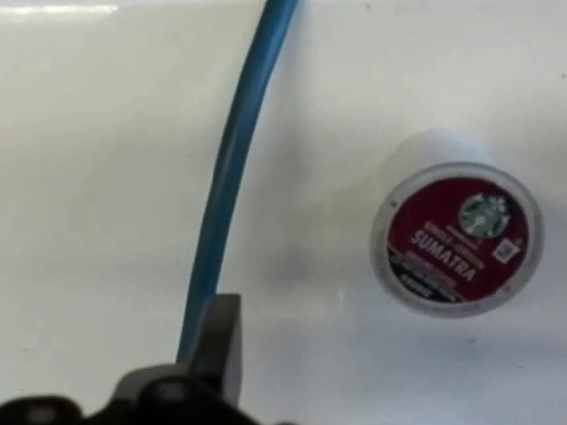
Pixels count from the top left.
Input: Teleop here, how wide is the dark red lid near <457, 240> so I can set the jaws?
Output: ~4.6 cm
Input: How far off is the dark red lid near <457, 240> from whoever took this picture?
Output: ~20.6 cm
